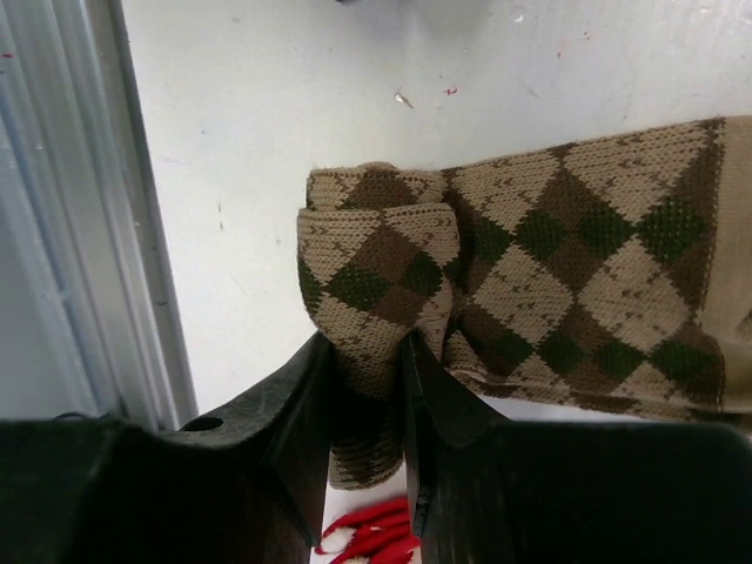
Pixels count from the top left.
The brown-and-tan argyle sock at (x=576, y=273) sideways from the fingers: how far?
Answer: 2.3 inches to the right
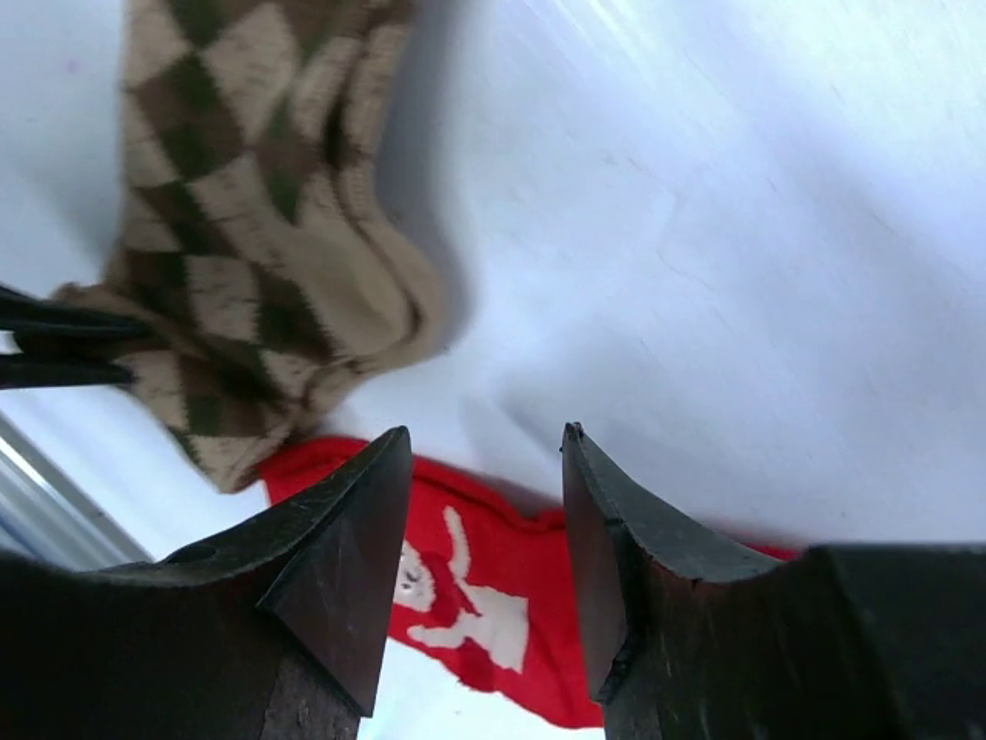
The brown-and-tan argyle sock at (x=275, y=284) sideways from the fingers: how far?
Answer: 2.3 inches to the left
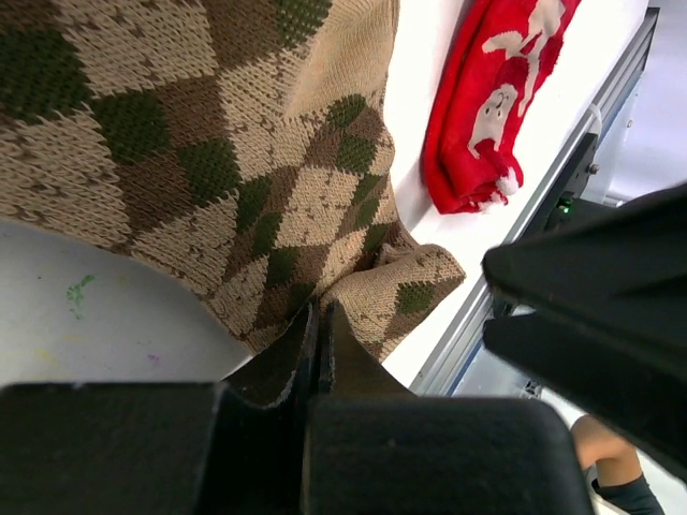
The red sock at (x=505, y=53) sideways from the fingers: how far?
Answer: 2.9 inches to the right
